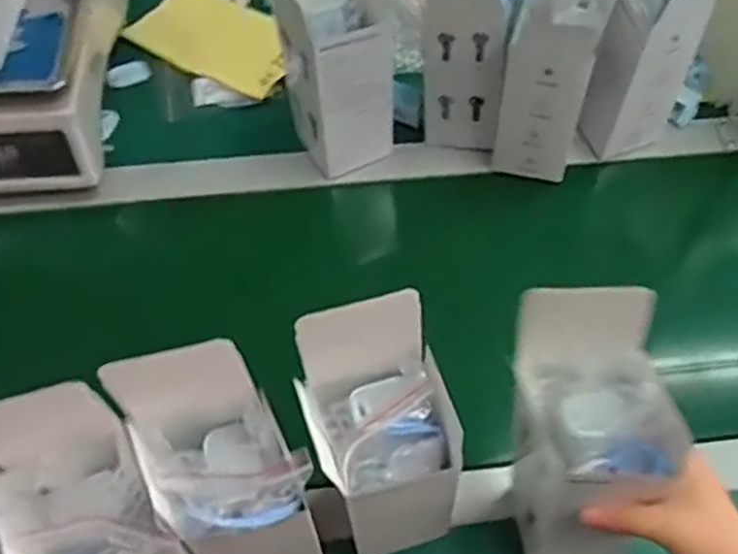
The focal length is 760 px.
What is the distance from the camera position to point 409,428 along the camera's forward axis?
0.442m

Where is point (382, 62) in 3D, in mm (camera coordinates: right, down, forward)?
(13, -187, 678)

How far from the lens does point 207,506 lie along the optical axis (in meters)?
0.417

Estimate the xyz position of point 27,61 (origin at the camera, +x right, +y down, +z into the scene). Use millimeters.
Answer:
(-300, -189, 711)

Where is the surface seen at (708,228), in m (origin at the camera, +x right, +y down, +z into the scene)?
(0.422, -0.060, 0.916)

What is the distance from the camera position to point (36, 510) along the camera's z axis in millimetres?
415

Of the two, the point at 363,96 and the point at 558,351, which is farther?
the point at 363,96

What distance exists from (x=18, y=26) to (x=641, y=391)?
0.647m

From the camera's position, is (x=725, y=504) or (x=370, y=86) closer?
(x=725, y=504)

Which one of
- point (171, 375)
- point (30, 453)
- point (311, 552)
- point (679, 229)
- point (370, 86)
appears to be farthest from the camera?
point (679, 229)

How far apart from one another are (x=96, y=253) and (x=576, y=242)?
552mm

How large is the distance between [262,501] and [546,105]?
1.387ft

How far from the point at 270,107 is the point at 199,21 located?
36.4 cm

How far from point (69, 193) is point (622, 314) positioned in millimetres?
555

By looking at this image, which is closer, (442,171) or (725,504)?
(725,504)

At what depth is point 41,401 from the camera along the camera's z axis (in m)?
0.416

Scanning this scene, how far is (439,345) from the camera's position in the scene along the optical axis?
101.1cm

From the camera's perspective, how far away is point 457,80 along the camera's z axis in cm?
70.6

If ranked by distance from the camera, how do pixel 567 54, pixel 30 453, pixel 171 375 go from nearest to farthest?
1. pixel 30 453
2. pixel 171 375
3. pixel 567 54

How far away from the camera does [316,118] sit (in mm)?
706

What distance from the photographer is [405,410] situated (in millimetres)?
438

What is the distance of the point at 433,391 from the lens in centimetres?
45.1

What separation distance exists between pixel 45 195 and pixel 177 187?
4.75 inches
